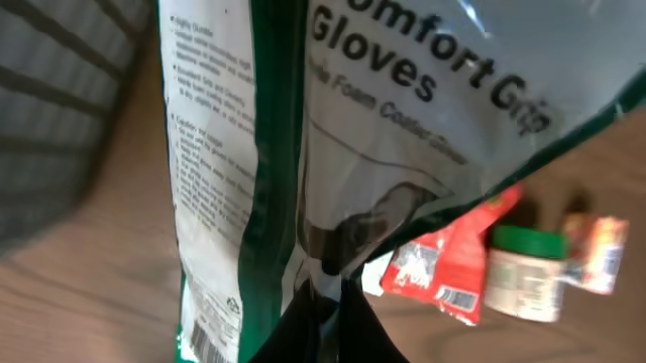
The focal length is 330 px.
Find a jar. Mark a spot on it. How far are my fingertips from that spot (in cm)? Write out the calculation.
Where the fingertips would meet: pixel (322, 298), depth ≈ 9.5 cm
Jar: pixel (528, 253), depth ≈ 29.8 cm
Ahead = object depth - fingertip depth = 29.8 - 9.5 = 20.3 cm
Right of the fingertips ≈ 18.6 cm
Down from the fingertips ≈ 3.2 cm
Total distance = √(ahead² + right² + down²) = √(20.3² + 18.6² + 3.2²) = 27.7 cm
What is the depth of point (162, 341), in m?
0.322
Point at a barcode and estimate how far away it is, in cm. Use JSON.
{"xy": [460, 298], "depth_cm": 32.3}
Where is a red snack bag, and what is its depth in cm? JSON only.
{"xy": [436, 270], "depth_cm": 31.9}
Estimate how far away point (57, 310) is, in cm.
31.2
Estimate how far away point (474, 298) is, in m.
0.324
